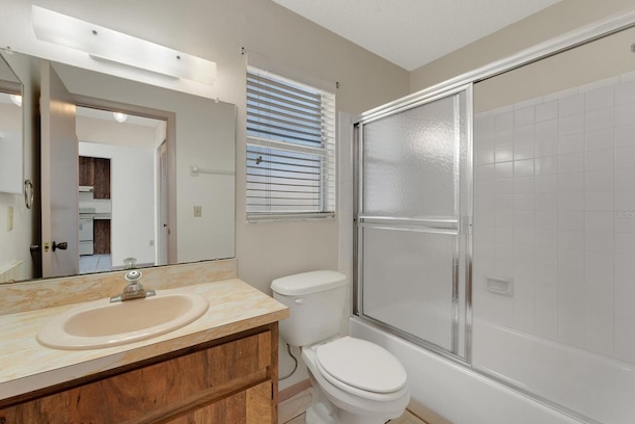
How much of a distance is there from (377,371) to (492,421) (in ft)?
2.07

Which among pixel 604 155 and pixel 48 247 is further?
pixel 604 155

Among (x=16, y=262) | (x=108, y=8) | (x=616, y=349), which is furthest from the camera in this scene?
(x=616, y=349)

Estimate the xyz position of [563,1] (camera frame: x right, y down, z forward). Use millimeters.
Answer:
(1463, -1247, 1664)

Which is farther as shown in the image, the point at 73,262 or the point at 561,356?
the point at 561,356

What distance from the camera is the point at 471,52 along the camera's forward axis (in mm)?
2092

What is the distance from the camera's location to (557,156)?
5.89 ft

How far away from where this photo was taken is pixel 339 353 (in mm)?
1377

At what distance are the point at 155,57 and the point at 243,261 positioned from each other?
1.07m

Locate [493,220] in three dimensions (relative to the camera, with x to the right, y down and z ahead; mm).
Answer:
(1312, 66, 2082)

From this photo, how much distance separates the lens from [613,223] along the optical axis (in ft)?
5.16

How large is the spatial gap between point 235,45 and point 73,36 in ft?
2.29

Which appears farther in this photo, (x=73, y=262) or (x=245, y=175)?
(x=245, y=175)

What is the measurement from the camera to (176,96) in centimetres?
136

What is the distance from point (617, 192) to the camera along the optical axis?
5.13 ft

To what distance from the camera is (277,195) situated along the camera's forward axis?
1.73 m

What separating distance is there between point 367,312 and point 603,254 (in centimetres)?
144

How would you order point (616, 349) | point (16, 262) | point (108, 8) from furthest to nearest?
point (616, 349) → point (108, 8) → point (16, 262)

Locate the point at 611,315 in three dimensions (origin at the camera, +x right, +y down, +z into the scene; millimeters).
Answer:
(1671, 587, 1576)

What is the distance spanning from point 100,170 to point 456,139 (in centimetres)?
169

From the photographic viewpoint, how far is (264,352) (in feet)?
3.30

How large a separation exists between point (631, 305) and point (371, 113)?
1.84 m

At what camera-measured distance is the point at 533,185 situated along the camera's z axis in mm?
1891
